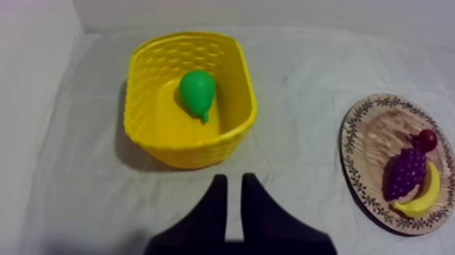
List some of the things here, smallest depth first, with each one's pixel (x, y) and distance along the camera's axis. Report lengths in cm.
- yellow toy banana: [419, 206], 36.6 cm
- purple grape bunch: [408, 169], 39.1 cm
- red toy fruit: [426, 140], 43.5 cm
- green toy pear: [196, 89], 46.3 cm
- yellow plastic basket: [155, 119], 47.7 cm
- brown patterned plate: [376, 128], 49.2 cm

